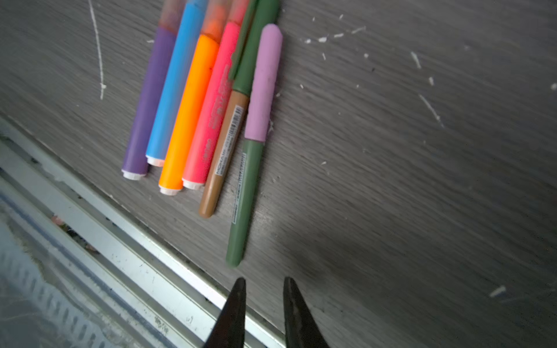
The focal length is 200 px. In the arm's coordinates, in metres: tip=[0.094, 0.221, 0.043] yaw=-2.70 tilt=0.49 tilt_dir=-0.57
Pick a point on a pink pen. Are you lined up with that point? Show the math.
Pink pen: at (207, 129)
Spot straight below the gripper: (285, 255)
Offset right in the picture ≈ -0.046 m
Offset up in the picture ≈ 0.075 m
Picture right, in the arm's axes = (cos(yaw), sin(yaw)) = (cos(-2.70), sin(-2.70)) = (-0.904, -0.427)
Picture up, in the arm's axes = (-sin(yaw), cos(yaw)) = (0.427, -0.904)
Move = offset right · picture right + offset up · picture up = -0.046 · (-0.904, -0.427) + 0.075 · (0.427, -0.904) = (0.074, -0.048) m
Target = tip + move = (0.094, 0.221) + (0.074, -0.048) = (0.168, 0.173) m
Distance to move = √(0.074² + (-0.048)²) = 0.088 m
Lined up (within 0.02 m)? 0.088 ≥ 0.02, so no
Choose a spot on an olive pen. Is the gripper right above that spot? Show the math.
Olive pen: at (271, 36)
Spot straight below the gripper: (285, 255)
Offset right in the picture ≈ -0.005 m
Offset up in the picture ≈ 0.120 m
Picture right, in the arm's axes = (cos(yaw), sin(yaw)) = (cos(-2.70), sin(-2.70)) = (-0.904, -0.427)
Picture up, in the arm's axes = (-sin(yaw), cos(yaw)) = (0.427, -0.904)
Move = offset right · picture right + offset up · picture up = -0.005 · (-0.904, -0.427) + 0.120 · (0.427, -0.904) = (0.056, -0.106) m
Target = tip + move = (0.094, 0.221) + (0.056, -0.106) = (0.150, 0.115) m
Distance to move = √(0.056² + (-0.106)²) = 0.120 m
Lined up (within 0.02 m)? 0.120 ≥ 0.02, so no
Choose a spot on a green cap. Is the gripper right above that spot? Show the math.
Green cap: at (262, 12)
Spot straight below the gripper: (285, 255)
Offset right in the picture ≈ -0.011 m
Offset up in the picture ≈ 0.135 m
Picture right, in the arm's axes = (cos(yaw), sin(yaw)) = (cos(-2.70), sin(-2.70)) = (-0.904, -0.427)
Picture up, in the arm's axes = (-sin(yaw), cos(yaw)) = (0.427, -0.904)
Move = offset right · picture right + offset up · picture up = -0.011 · (-0.904, -0.427) + 0.135 · (0.427, -0.904) = (0.068, -0.117) m
Target = tip + move = (0.094, 0.221) + (0.068, -0.117) = (0.162, 0.104) m
Distance to move = √(0.068² + (-0.117)²) = 0.135 m
Lined up (within 0.02 m)? 0.135 ≥ 0.02, so no
